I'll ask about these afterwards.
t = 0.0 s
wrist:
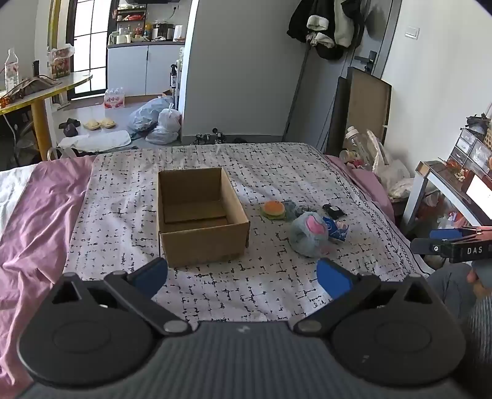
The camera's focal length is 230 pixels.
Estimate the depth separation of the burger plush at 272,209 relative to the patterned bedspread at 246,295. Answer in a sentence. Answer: How much farther the burger plush at 272,209 is than the patterned bedspread at 246,295 from the camera: 6.4 inches.
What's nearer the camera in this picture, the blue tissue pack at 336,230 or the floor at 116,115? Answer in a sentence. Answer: Between the blue tissue pack at 336,230 and the floor at 116,115, the lens is nearest to the blue tissue pack.
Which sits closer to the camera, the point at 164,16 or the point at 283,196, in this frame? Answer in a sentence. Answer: Of the point at 164,16 and the point at 283,196, the lower depth value goes to the point at 283,196.
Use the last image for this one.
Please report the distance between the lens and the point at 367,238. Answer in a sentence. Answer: The point at 367,238 appears at a camera distance of 22.6 inches.
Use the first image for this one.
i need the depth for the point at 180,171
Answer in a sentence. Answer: The camera is separated from the point at 180,171 by 20.3 inches.
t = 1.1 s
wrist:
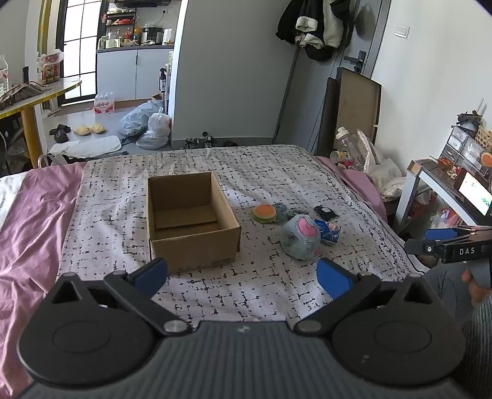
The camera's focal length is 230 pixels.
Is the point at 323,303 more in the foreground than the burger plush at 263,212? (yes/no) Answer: yes
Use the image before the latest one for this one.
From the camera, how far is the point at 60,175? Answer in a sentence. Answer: From where the picture was taken, the point at 60,175 is about 22.2 inches away.
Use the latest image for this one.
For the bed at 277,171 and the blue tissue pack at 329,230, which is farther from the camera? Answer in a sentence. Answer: Comparing the blue tissue pack at 329,230 and the bed at 277,171, the more distant object is the bed.
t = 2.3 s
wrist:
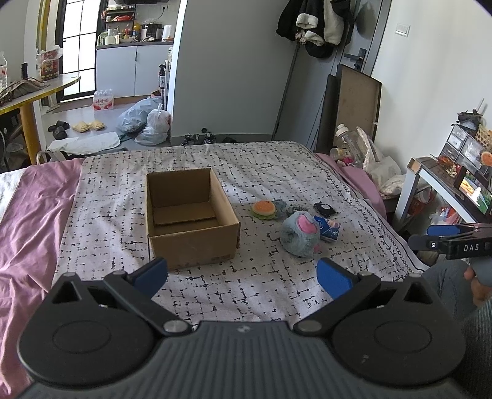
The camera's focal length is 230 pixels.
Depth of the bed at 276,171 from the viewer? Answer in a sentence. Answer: The bed at 276,171 lies at roughly 30.4 inches from the camera.
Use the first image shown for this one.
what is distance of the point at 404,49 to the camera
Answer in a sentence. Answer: The distance between the lens and the point at 404,49 is 30.9 inches.
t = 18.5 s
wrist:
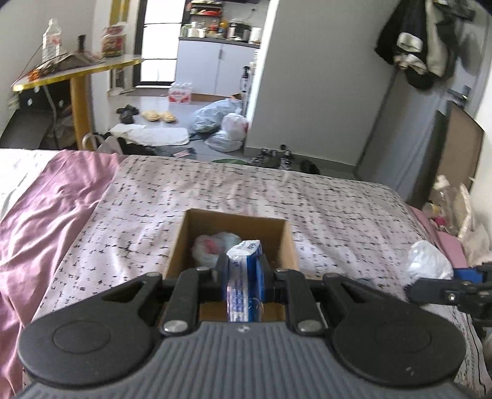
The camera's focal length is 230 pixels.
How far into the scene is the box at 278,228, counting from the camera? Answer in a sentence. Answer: The estimated depth of the box at 278,228 from the camera is 13.6 inches.
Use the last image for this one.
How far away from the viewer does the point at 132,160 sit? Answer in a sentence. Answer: The distance between the lens and the point at 132,160 is 22.1 inches.
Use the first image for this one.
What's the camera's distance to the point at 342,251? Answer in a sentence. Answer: From the lens, the point at 342,251 is about 20.3 inches away.
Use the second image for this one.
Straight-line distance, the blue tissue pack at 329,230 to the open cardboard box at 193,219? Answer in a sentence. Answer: Taking depth into account, the blue tissue pack at 329,230 and the open cardboard box at 193,219 are 13.1 inches apart.
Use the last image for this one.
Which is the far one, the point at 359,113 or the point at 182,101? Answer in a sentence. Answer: Ranking the point at 359,113 and the point at 182,101 by depth, the farther comes out as the point at 182,101.
